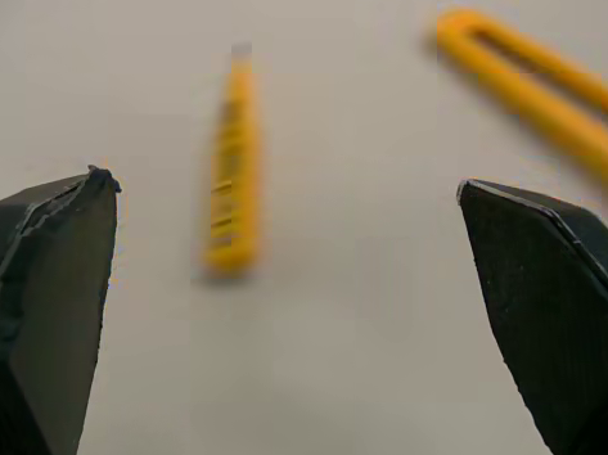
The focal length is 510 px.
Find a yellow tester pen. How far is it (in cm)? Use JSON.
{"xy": [230, 252], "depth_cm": 16.5}
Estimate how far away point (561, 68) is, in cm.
20.0
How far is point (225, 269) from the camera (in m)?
0.18
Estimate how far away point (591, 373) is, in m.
0.06
